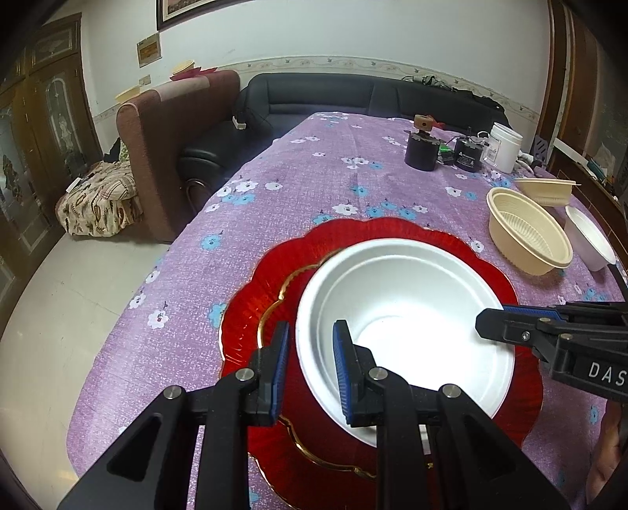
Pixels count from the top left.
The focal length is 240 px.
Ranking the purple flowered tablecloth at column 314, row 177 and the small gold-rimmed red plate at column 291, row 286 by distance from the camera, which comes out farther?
the purple flowered tablecloth
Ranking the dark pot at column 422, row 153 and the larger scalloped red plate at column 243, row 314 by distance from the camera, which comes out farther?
the dark pot
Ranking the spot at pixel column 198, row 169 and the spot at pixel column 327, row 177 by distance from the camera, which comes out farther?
the spot at pixel column 198, row 169
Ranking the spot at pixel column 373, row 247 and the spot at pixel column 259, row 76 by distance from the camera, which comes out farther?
the spot at pixel column 259, row 76
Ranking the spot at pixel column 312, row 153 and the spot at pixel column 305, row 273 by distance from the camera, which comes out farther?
the spot at pixel column 312, row 153
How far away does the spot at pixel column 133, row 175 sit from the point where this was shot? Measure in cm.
95.0 centimeters
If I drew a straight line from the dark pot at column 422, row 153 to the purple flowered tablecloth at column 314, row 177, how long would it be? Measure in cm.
19.7 centimeters
